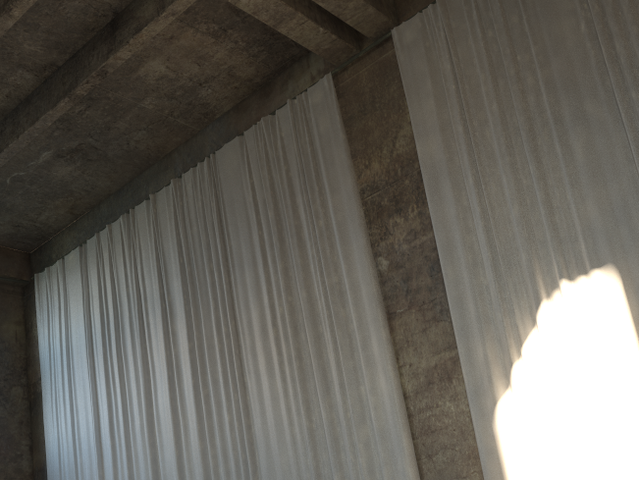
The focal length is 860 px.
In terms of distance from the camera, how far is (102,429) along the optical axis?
1434 cm

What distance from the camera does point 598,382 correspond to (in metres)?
8.75

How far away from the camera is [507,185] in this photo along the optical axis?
32.9 feet

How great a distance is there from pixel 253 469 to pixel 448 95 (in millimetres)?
5605

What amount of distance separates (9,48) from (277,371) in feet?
18.3

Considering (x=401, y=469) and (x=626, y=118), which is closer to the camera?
(x=626, y=118)

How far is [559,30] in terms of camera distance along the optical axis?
10118 mm

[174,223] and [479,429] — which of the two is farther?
[174,223]

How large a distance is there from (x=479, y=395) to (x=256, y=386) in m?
3.67

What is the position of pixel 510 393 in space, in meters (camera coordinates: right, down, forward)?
(2.15, 1.70, 9.45)

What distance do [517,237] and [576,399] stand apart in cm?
199

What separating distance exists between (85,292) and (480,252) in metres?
8.05

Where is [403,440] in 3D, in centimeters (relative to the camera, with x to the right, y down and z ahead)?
(102, 241, 1019)

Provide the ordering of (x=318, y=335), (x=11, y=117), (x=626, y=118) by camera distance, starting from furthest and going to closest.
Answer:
(x=11, y=117) > (x=318, y=335) > (x=626, y=118)

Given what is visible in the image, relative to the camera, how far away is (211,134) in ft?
47.0

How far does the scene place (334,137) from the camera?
40.0ft

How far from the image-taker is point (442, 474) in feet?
32.5

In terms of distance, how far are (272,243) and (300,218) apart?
612mm

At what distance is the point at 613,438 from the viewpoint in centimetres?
848

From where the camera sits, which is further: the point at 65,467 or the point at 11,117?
the point at 65,467

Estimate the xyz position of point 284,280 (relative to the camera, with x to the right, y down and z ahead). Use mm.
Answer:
(-492, 569, 12157)

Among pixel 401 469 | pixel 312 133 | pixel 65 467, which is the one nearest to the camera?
pixel 401 469

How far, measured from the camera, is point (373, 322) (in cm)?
1094
